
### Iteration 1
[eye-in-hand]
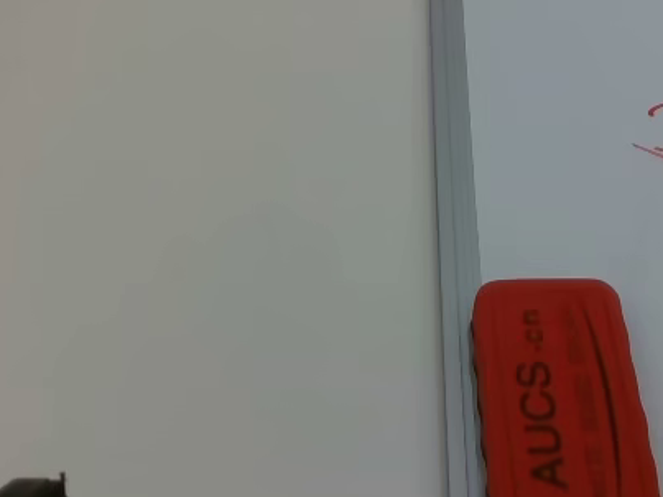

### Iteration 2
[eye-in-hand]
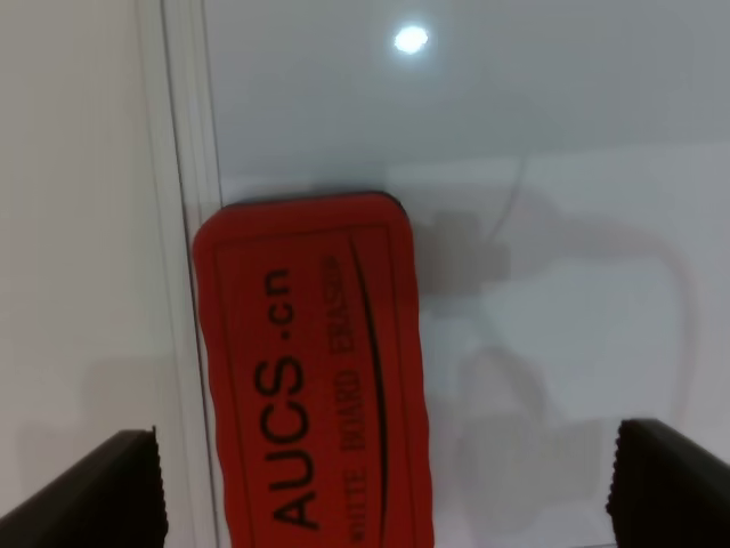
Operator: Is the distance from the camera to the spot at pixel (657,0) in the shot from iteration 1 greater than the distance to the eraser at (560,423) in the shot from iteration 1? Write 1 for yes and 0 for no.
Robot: 1
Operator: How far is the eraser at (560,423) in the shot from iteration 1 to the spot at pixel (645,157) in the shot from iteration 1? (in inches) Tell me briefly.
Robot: They're about 6.0 inches apart.
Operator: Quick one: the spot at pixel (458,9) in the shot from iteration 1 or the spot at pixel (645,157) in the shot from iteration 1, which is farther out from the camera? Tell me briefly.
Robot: The spot at pixel (458,9) in the shot from iteration 1 is more distant.
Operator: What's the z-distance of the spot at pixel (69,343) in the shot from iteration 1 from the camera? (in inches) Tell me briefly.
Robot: That's 15.0 inches.
